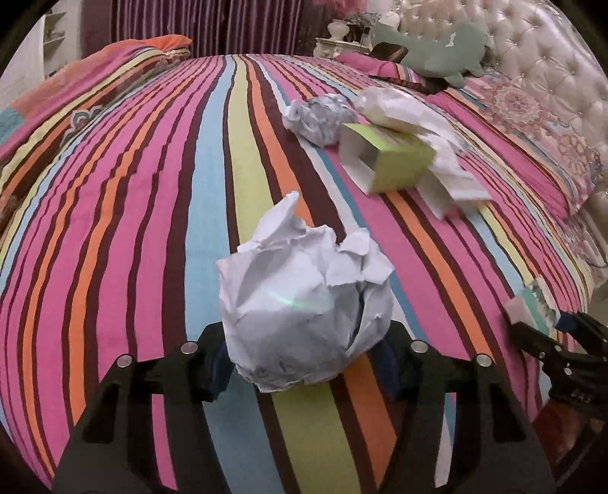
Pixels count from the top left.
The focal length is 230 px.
Q1. For the crumpled paper ball located at <304, 312> and the striped bedspread located at <152, 228>, whose distance to the camera is larger? Tell me briefly.
A1. the striped bedspread

Q2. Work out whether the spot at <240, 224> or the spot at <292, 339> is the more distant one. Tell me briefly.
A2. The spot at <240, 224> is the more distant one.

Q3. The spot at <306, 82> is it farther from camera than the spot at <243, 293>? Answer yes or no.
A3. Yes.

Q4. Please tell me the depth of the spot at <464, 347> as seen from the camera. Tell me briefly.
A4. Roughly 12.2 cm from the viewpoint.

